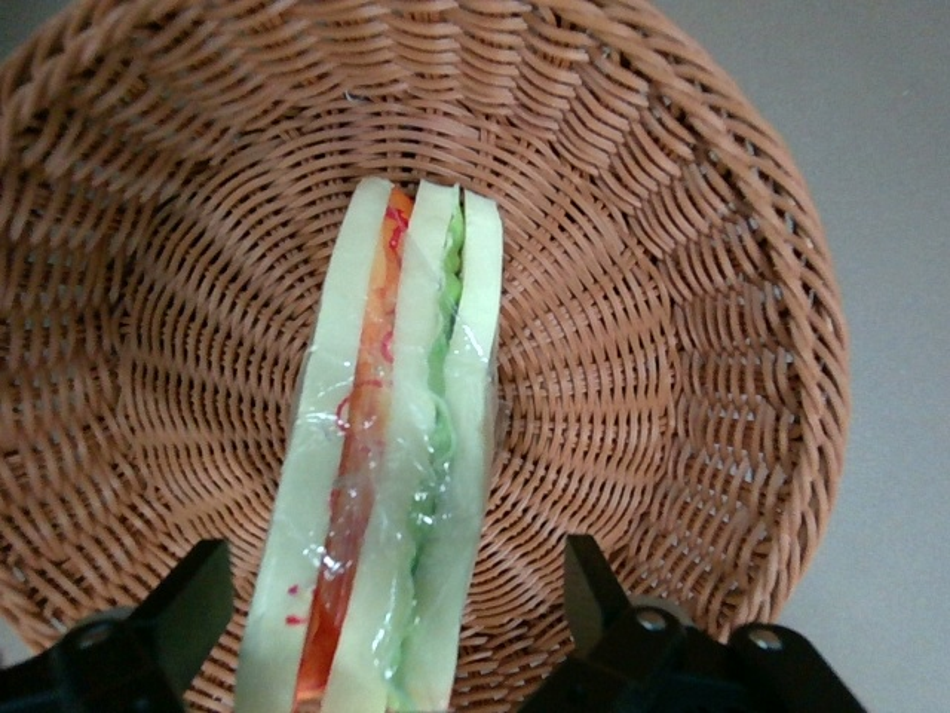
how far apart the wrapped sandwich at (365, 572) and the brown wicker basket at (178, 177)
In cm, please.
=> About 15.7 cm.
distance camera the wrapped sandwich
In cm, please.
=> About 12.5 cm.
